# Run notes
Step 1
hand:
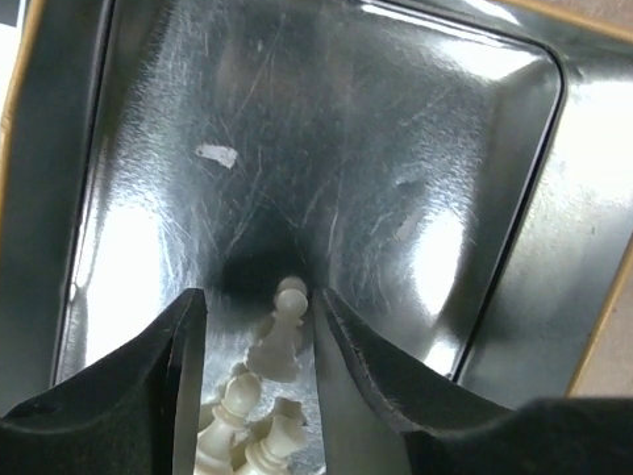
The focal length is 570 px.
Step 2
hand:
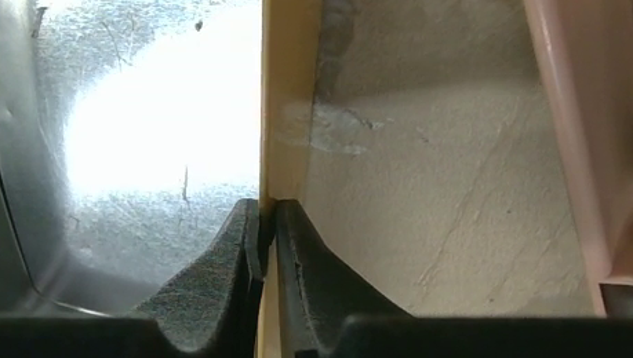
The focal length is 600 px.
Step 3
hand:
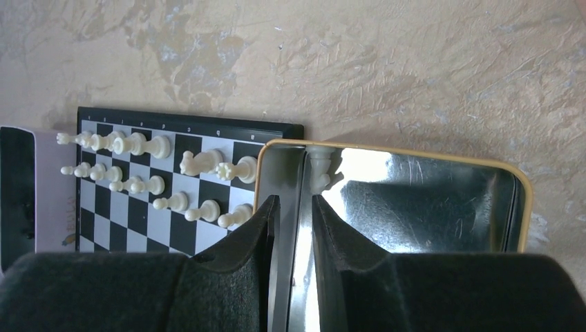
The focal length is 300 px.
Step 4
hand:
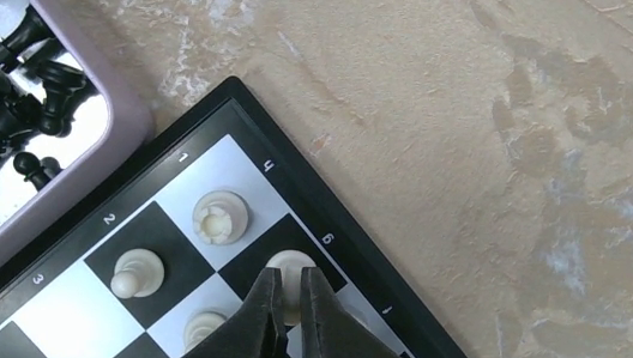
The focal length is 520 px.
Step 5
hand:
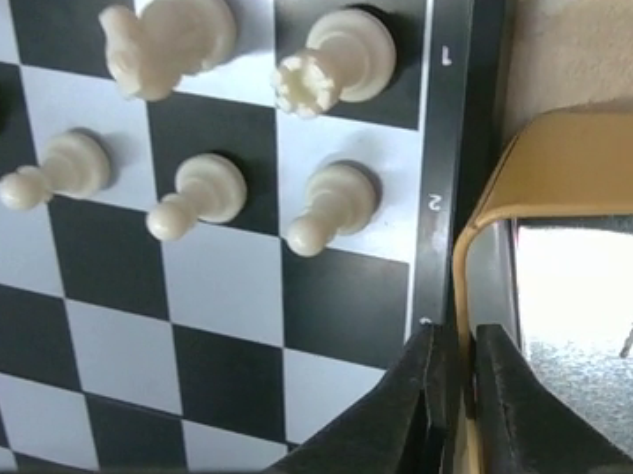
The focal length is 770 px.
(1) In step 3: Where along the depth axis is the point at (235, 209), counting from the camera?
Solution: approx. 20 centimeters
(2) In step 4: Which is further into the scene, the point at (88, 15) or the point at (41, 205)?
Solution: the point at (88, 15)
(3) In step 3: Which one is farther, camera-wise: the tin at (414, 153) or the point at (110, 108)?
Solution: the point at (110, 108)
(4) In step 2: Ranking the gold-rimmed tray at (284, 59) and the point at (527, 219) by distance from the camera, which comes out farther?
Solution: the point at (527, 219)
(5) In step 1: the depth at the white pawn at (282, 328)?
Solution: approx. 16 centimeters
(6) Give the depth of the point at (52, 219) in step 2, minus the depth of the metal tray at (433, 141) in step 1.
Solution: 6 centimeters
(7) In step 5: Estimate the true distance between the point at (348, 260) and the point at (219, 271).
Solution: approx. 3 centimeters
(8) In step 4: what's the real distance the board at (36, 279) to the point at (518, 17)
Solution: approx. 19 centimeters
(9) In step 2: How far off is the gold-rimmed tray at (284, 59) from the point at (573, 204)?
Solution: approx. 7 centimeters
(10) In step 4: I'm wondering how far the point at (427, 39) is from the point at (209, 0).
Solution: approx. 8 centimeters
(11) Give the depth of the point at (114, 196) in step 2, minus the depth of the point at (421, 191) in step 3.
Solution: 4 centimeters
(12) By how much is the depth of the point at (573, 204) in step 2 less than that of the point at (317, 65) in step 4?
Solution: 6 centimeters
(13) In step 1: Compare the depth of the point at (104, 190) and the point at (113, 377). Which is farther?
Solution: the point at (104, 190)
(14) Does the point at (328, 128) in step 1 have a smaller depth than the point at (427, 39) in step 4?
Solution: yes
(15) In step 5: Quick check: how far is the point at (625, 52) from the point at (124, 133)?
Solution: approx. 11 centimeters
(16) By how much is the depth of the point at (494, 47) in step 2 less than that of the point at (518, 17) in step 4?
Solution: 4 centimeters
